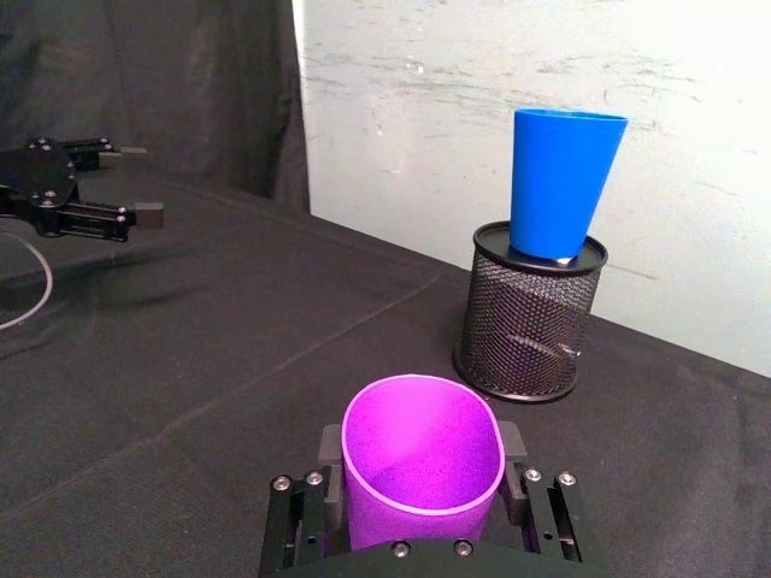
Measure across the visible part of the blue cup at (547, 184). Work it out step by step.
Physical span ≈ 5.0 cm
Opposite edges: (512, 182), (602, 189)
Span in pixels = √((602 − 512)² + (189 − 182)²) = 90 px
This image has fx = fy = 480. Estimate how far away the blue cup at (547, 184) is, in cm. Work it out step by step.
Distance from the camera = focal length × physical span ÷ span in pixels = 480 × 5.0 ÷ 90 = 26.7 cm
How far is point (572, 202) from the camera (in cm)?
26.8
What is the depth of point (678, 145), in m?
0.569
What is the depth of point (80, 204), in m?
0.320
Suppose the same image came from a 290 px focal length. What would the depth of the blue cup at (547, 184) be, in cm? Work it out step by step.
Distance from the camera = focal length × physical span ÷ span in pixels = 290 × 5.0 ÷ 90 = 16.1 cm
